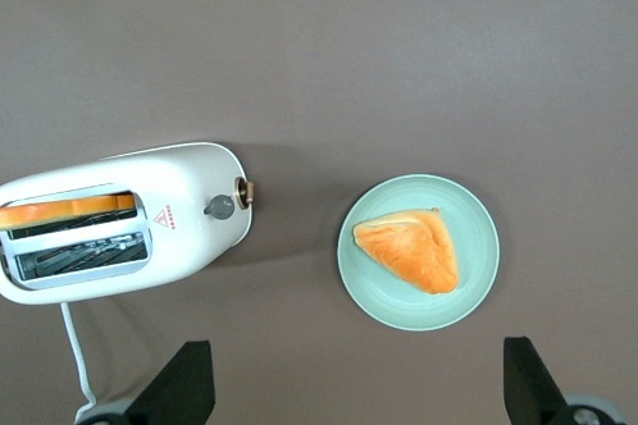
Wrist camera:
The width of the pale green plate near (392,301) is 7.9 inches.
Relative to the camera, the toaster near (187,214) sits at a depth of 18.4 inches.
